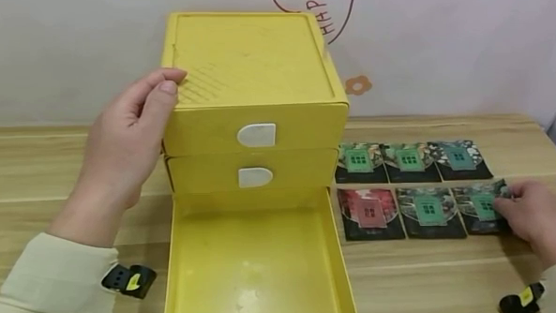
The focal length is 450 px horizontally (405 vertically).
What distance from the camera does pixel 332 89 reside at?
44.4cm

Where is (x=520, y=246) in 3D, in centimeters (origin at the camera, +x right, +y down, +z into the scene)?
(31.7, 13.1, 57.6)

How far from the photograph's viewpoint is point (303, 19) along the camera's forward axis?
552 millimetres

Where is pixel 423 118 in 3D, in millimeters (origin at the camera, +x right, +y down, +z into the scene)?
(250, -73, 751)

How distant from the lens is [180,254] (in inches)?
21.31

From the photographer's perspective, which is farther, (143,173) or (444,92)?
(444,92)

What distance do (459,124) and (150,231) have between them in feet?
1.729

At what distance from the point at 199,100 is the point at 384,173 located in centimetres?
34.4

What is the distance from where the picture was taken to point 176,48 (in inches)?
19.46

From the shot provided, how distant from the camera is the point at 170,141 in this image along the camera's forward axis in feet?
1.479

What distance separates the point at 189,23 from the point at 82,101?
23.9 cm

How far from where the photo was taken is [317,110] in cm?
43.7

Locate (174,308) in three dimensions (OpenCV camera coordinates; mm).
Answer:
(-109, 179, 494)

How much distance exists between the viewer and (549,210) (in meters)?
0.515

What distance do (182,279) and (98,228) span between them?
181 mm

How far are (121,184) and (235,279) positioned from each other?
0.698 feet

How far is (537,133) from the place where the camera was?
748 millimetres

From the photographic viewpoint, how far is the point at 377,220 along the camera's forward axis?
0.597 metres

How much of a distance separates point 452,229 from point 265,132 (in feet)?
1.043
